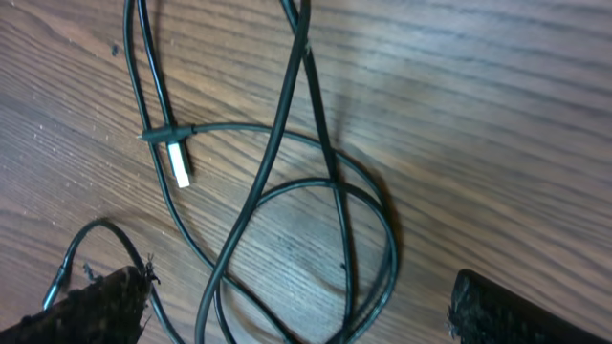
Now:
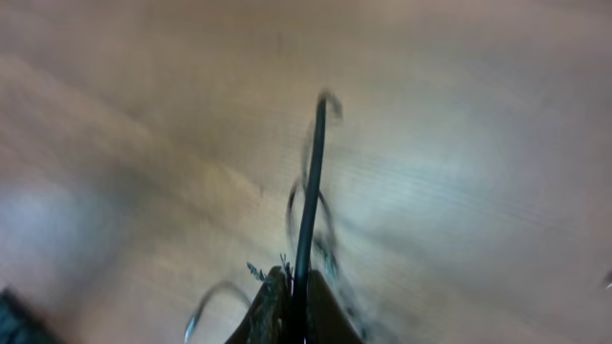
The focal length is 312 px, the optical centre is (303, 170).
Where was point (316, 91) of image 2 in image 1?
out of view
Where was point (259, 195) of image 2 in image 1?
[109, 60]
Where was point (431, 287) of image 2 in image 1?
[474, 217]
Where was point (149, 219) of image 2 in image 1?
out of view
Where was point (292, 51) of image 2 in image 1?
out of view
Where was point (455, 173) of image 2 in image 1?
out of view
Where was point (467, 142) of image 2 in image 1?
out of view
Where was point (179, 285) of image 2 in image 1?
[33, 235]
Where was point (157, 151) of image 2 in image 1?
out of view
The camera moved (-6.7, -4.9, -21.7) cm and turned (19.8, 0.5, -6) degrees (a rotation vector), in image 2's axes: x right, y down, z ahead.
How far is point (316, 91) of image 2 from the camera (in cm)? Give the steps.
Same point in image 1: out of view, so can't triangulate
Estimated depth ≈ 44.0 cm
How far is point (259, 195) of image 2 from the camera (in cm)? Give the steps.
Same point in image 1: (109, 60)
Lens distortion: small
With the camera's turn undone = (109, 60) rotated by (-19.8, -0.5, 6) degrees = (125, 153)
Parallax in x = 125 − 259 = -134 px
Pixels from centre = 125 − 303 = -178 px
Depth = (focal length × move right − pixels from centre × move ahead) ÷ parallax = (312 × (-6.7) − (-178) × (-21.7)) ÷ (-134) = (-2090.4 − 3862.6) ÷ (-134) = -5953 ÷ (-134) = 44.4 cm
